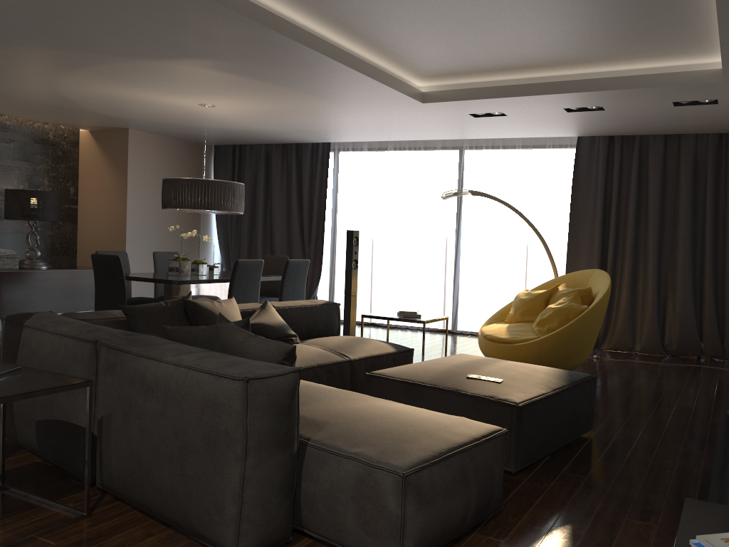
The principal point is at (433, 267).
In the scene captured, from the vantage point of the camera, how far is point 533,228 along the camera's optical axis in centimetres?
681

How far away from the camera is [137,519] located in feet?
8.36

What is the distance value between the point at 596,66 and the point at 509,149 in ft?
9.67

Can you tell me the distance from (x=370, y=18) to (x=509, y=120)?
2.56 meters

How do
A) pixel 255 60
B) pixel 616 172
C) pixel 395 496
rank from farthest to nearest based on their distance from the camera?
1. pixel 616 172
2. pixel 255 60
3. pixel 395 496

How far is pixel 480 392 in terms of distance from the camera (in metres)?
3.34

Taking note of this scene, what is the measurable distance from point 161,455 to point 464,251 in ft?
20.2

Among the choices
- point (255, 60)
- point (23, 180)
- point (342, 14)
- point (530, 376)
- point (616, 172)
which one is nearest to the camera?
point (530, 376)

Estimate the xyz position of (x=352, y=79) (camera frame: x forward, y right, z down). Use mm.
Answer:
(5151, -661, -1544)

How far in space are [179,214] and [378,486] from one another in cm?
766

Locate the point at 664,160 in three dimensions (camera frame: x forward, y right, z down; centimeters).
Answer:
(709, 262, -121)

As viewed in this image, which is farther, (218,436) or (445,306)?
(445,306)

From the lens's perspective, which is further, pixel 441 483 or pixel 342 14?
pixel 342 14

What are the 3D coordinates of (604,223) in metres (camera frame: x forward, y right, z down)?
(7.39, 2.02, -0.52)

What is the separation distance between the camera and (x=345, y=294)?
555cm

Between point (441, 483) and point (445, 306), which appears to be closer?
point (441, 483)

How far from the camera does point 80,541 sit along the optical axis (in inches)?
92.4

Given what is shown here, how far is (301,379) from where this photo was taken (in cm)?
379

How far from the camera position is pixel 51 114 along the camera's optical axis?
728 cm

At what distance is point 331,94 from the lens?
571 centimetres

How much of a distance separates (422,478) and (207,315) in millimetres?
2261

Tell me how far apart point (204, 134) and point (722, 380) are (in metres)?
6.84

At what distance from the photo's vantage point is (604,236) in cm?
741
